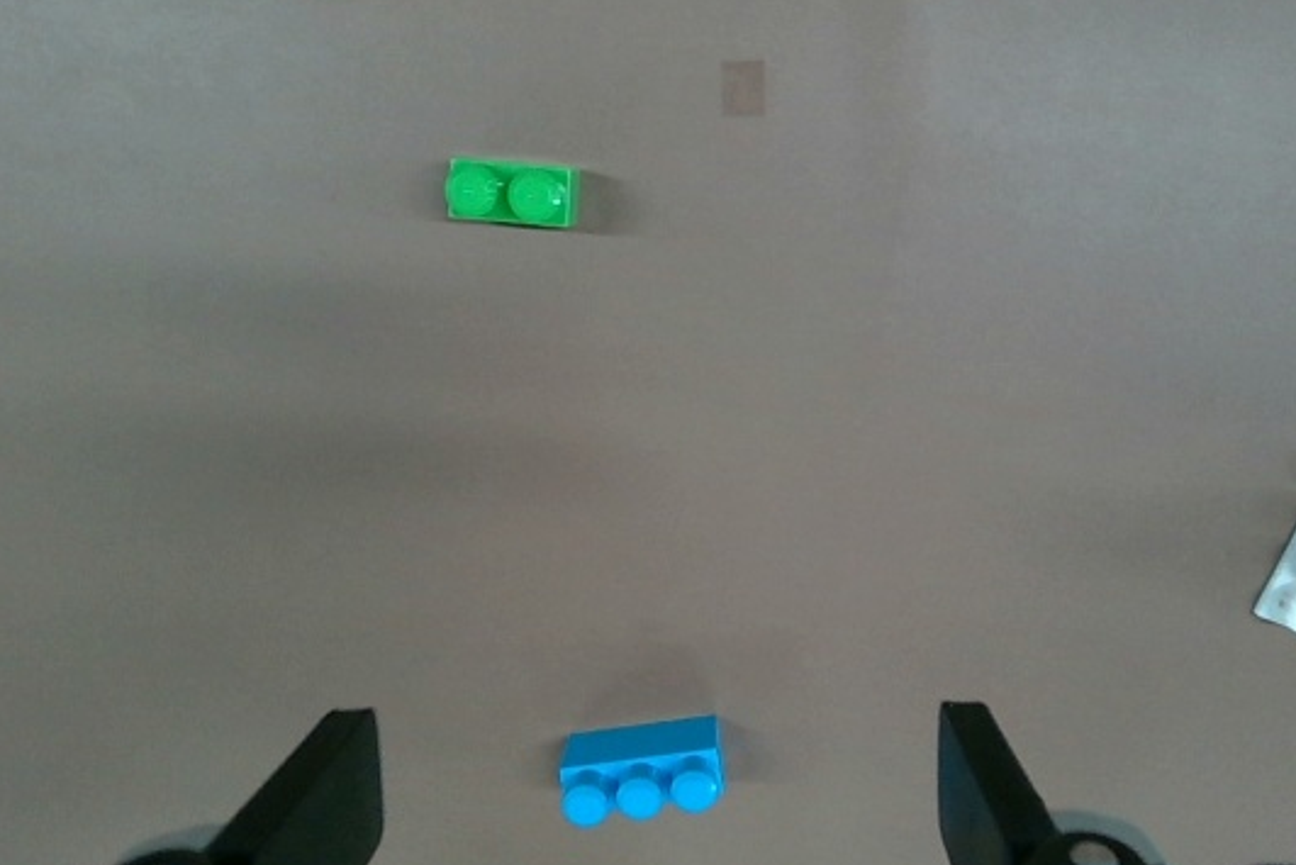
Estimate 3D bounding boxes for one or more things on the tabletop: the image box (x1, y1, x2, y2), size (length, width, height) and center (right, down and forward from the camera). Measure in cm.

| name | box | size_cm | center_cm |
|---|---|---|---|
| blue toy brick | [560, 716, 726, 828] | [9.5, 3.8, 4.9] | [-0.1, 19.7, 58.0] |

